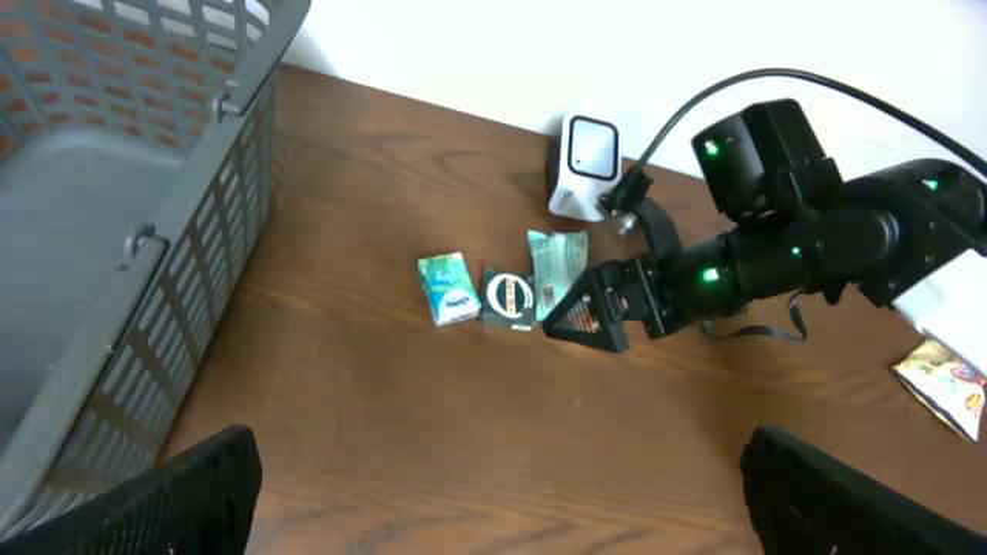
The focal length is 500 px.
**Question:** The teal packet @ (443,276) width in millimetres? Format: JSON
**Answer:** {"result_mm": 52}

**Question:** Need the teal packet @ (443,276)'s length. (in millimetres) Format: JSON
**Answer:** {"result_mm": 76}

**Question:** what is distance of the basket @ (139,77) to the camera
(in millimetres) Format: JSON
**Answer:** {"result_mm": 472}

